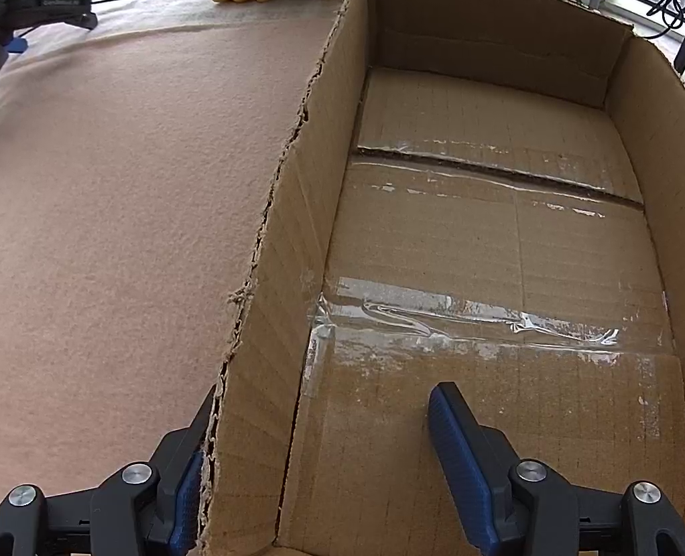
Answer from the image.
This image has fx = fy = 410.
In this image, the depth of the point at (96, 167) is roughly 192 millimeters.
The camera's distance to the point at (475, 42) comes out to 197 millimeters.
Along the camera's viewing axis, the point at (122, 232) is 169 millimeters out.
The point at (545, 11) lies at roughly 171 millimeters from the camera.
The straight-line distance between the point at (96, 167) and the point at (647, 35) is 541 millimeters.
